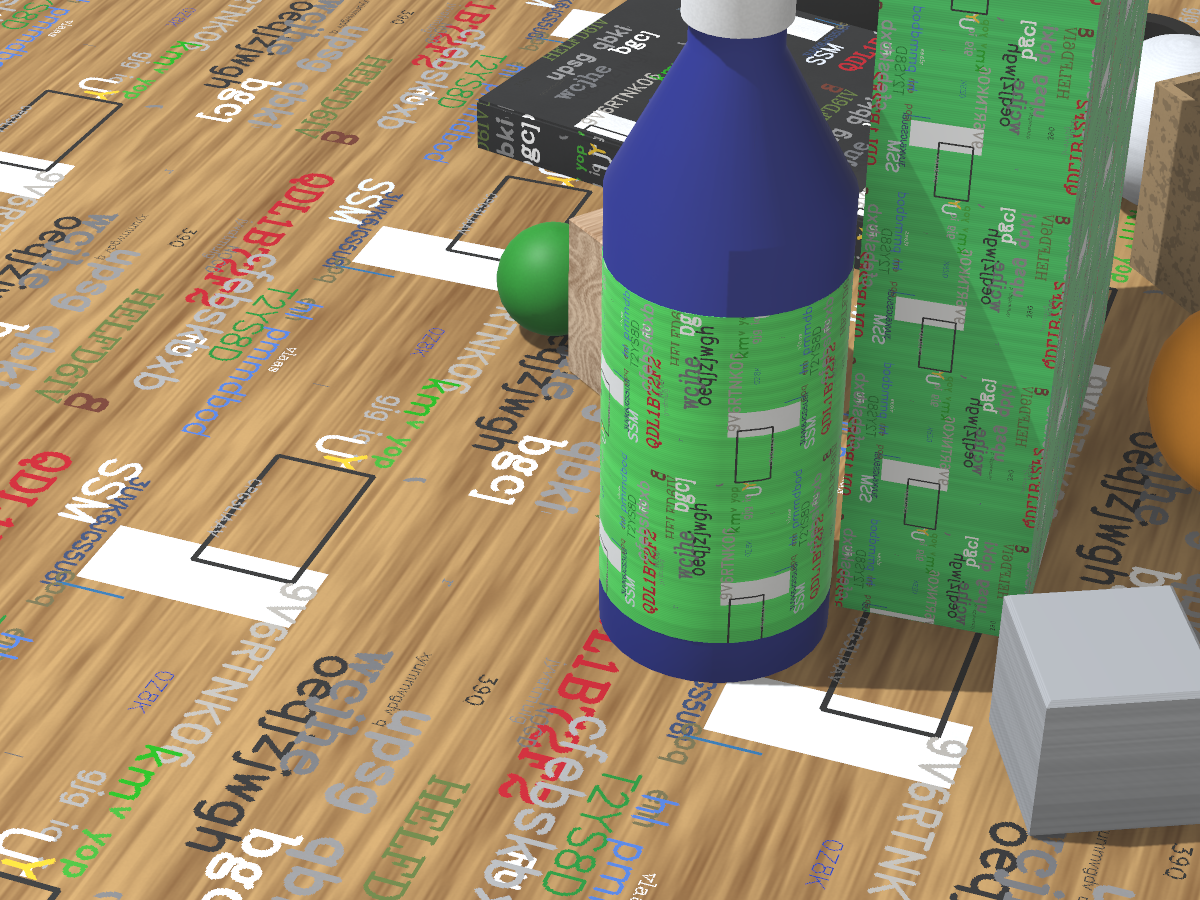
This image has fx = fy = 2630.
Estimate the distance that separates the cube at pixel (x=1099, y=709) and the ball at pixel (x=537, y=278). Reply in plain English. distance from the cube at pixel (x=1099, y=709) to the ball at pixel (x=537, y=278) is roughly 0.288 meters
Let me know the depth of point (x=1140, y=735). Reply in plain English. Point (x=1140, y=735) appears at a camera distance of 0.698 meters.
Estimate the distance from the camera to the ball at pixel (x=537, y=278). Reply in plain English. The estimated depth of the ball at pixel (x=537, y=278) from the camera is 0.900 meters.
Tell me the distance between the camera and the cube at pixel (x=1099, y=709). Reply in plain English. The camera's distance to the cube at pixel (x=1099, y=709) comes out to 0.692 meters.
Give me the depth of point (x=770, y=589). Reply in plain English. Point (x=770, y=589) is at a depth of 0.754 meters.
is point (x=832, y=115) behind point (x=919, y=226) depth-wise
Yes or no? Yes
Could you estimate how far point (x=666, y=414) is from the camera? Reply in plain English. The scene depth at point (x=666, y=414) is 0.721 meters.
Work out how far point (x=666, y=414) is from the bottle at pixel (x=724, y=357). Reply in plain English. The actual distance between point (x=666, y=414) and the bottle at pixel (x=724, y=357) is close to 0.027 meters.
